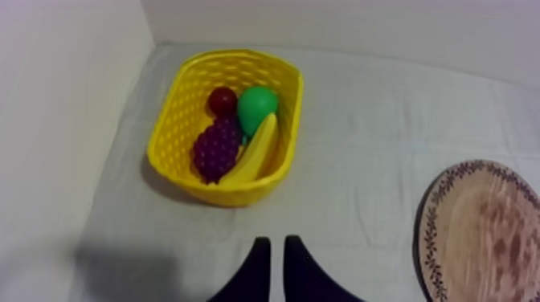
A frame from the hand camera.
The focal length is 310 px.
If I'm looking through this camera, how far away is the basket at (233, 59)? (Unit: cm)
Approximately 46.6 centimetres.
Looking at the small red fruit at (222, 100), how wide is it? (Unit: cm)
Close to 4.8 centimetres.
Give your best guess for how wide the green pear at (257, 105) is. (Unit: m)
Looks like 0.072 metres.
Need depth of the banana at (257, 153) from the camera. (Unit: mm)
The camera is 442 millimetres from the banana at (257, 153).
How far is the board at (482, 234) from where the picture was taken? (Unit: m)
Around 0.412 metres.
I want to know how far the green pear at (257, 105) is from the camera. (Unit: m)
It's roughly 0.460 metres from the lens.
